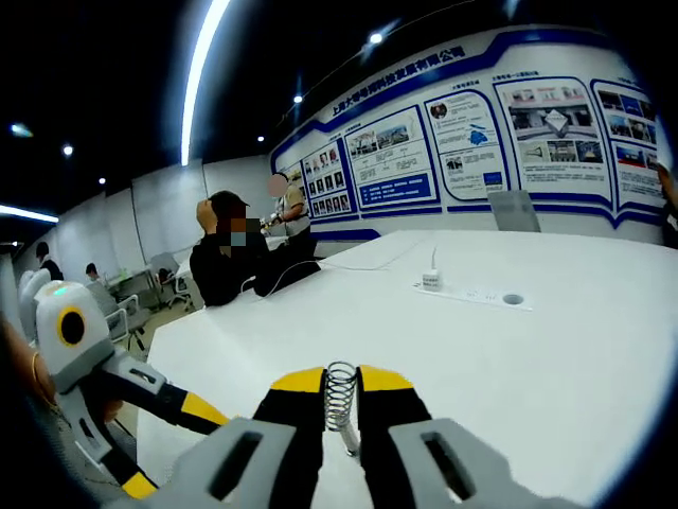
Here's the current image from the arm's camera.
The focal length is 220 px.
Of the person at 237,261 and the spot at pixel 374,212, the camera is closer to the person at 237,261.
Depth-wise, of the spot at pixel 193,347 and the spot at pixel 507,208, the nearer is the spot at pixel 193,347.
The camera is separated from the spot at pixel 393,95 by 1.92m.
